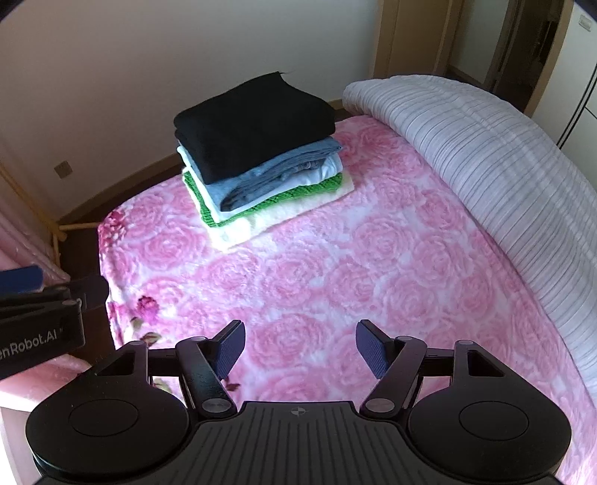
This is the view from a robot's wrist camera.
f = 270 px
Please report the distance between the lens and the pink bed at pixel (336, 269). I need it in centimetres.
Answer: 50.7 centimetres.
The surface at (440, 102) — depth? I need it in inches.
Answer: 24.1 inches.
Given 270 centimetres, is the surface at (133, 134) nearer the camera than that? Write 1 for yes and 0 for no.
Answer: 1
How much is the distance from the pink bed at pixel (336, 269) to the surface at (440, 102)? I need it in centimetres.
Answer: 57.0 centimetres.
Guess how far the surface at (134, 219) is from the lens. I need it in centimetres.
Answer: 60.4 centimetres.
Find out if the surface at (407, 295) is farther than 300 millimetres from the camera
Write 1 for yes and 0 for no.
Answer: 1
